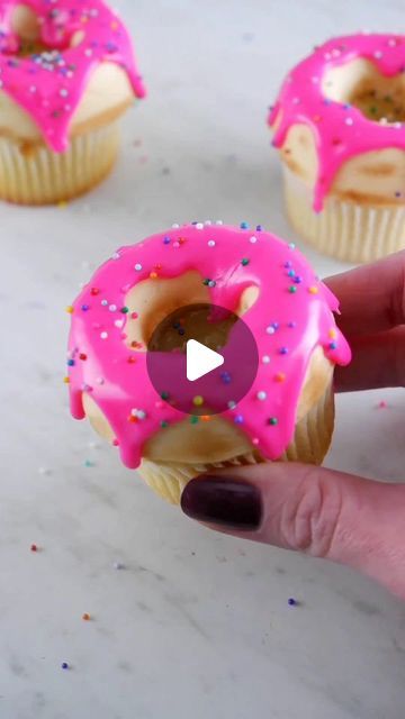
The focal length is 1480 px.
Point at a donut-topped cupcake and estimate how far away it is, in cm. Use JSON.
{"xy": [215, 403], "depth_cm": 34.9}
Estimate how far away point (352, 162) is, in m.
0.44
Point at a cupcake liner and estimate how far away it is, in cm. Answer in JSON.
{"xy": [297, 452], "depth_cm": 38.2}
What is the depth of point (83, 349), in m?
0.36
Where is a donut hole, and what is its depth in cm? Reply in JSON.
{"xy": [179, 314], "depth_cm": 38.5}
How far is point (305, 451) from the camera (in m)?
0.39
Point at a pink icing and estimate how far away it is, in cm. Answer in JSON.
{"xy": [266, 320], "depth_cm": 35.6}
